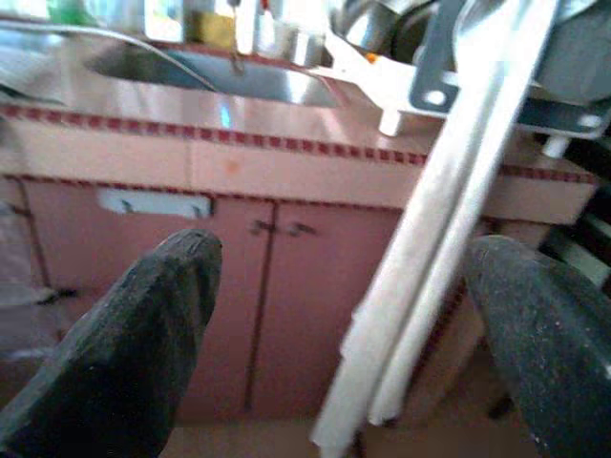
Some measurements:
The pink cabinet doors at (254, 287) is at a depth of 0.641 m.
The z-distance from the camera to the spot at (364, 386) is 0.661 m.
From the viewpoint, the spot at (203, 51) is farther than the spot at (434, 184) by approximately 0.380 m.
The pink cabinet doors at (254, 287) lies at a distance from the sink at (220, 76) of about 0.492 m.
The range from the camera to the sink at (220, 76) is 0.850 m.
